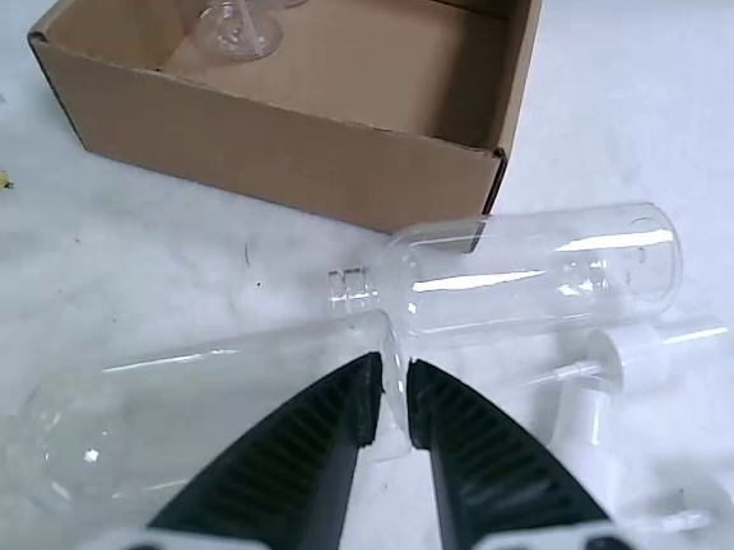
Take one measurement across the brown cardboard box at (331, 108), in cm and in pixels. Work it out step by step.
Actual span ~ 15.2 cm
Endpoints: (64, 108), (518, 108)
Span in the image = 518 - 64 = 454 px
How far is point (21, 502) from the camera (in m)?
0.153
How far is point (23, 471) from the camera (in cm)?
15.7
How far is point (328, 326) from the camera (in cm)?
19.1
